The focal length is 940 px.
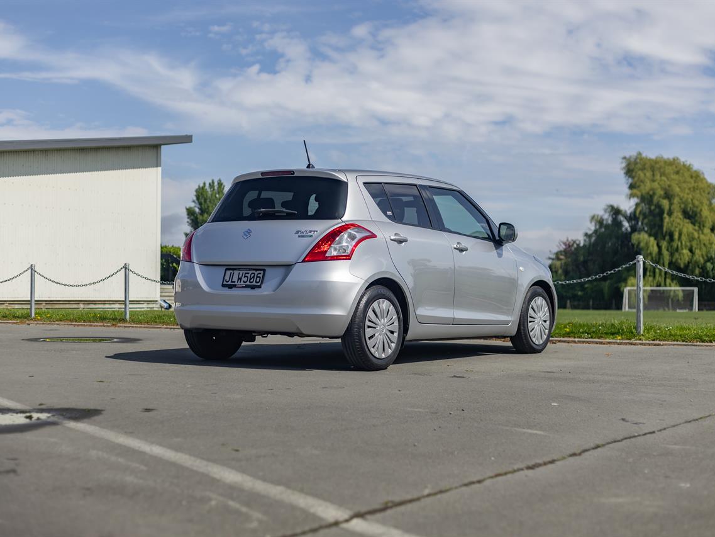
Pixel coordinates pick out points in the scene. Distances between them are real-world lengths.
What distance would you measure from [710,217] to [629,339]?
1951 inches

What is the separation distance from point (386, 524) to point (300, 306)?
4814mm

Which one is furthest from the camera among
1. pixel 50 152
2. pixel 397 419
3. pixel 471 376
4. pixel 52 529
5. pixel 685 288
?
pixel 685 288

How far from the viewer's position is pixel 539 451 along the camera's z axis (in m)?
4.77

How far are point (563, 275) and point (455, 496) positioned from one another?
70775mm

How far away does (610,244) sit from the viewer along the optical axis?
61043 millimetres

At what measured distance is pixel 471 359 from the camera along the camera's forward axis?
9859mm

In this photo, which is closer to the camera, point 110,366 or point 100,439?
point 100,439

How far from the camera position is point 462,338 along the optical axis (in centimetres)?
972

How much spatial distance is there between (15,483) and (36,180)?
2772cm

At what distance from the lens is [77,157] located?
30942 mm

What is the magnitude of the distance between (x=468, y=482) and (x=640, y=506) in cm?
71

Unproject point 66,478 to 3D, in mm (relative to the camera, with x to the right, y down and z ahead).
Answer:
(-1197, 863, 3875)

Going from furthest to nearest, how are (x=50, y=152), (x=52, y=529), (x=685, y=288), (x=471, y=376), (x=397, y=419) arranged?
(x=685, y=288) → (x=50, y=152) → (x=471, y=376) → (x=397, y=419) → (x=52, y=529)

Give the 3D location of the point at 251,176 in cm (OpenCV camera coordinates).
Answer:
(-103, -89, 909)

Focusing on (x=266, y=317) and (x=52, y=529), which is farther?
(x=266, y=317)

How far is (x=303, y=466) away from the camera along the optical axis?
4.21 meters

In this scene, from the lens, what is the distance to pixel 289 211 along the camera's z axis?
8598 millimetres

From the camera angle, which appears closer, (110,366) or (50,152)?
(110,366)

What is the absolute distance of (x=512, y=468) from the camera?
4.35 metres

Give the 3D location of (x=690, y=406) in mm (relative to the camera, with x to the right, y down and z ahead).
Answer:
(2293, 949, 6511)

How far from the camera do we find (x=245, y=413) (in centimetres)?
564

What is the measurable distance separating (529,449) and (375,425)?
931 millimetres
